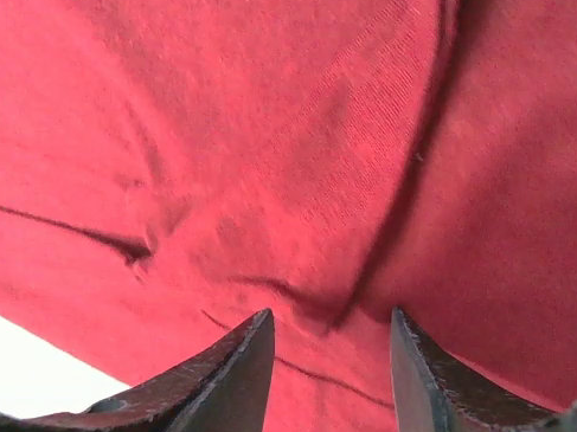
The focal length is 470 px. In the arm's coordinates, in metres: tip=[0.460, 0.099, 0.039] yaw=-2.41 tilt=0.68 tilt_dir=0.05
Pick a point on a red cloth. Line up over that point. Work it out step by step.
Red cloth: at (193, 154)
Going straight down, the gripper lands at: (356, 299)
Gap right in the picture: about -0.070 m
Gap up in the picture: about 0.042 m
Picture right, in the arm's axes = (cos(yaw), sin(yaw)) = (cos(-2.41), sin(-2.41)) = (-0.744, -0.668)
Picture up, in the arm's axes = (-sin(yaw), cos(yaw)) = (0.668, -0.744)
Move = gap right * picture right + gap up * picture up = -0.070 * (-0.744, -0.668) + 0.042 * (0.668, -0.744) = (0.080, 0.016) m
Goal = tip + move = (0.460, 0.099) + (0.080, 0.016) = (0.540, 0.115) m
Distance to move = sqrt(0.080^2 + 0.016^2) = 0.082 m
Already lined up (within 0.02 m)? 0.082 >= 0.02, so no
